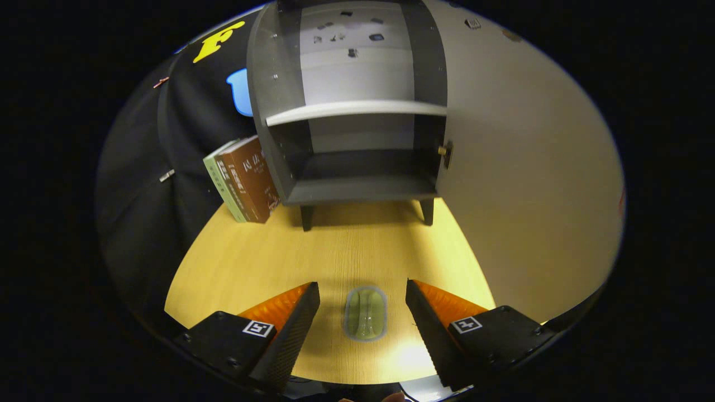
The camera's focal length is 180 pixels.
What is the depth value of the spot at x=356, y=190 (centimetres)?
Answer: Approx. 41.8 centimetres.
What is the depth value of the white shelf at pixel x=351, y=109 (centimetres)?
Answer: Approx. 26.8 centimetres.
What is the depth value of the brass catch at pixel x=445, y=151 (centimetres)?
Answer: Approx. 30.9 centimetres.
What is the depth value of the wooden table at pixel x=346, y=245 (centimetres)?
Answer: Approx. 43.4 centimetres.
